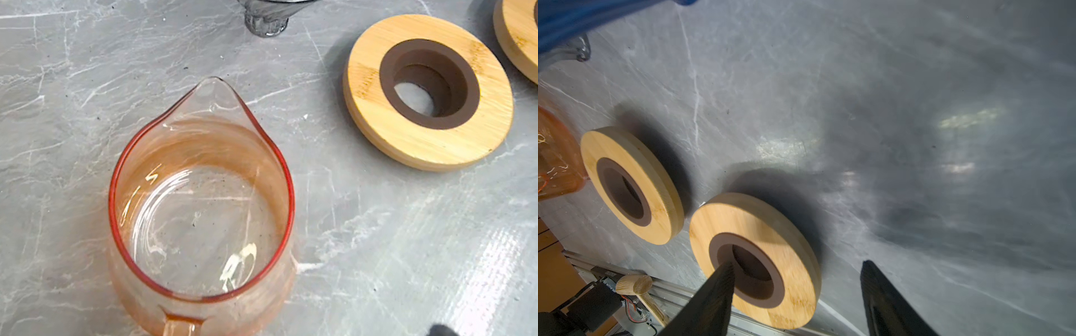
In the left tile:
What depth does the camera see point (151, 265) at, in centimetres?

Looks like 24.8 centimetres.

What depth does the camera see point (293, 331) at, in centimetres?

Looks like 24.9 centimetres.

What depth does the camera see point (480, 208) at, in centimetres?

Looks like 28.6 centimetres.

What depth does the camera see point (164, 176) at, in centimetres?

Looks like 26.4 centimetres.

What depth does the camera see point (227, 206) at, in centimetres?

Looks like 26.5 centimetres.

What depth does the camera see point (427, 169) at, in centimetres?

Looks like 27.2 centimetres.

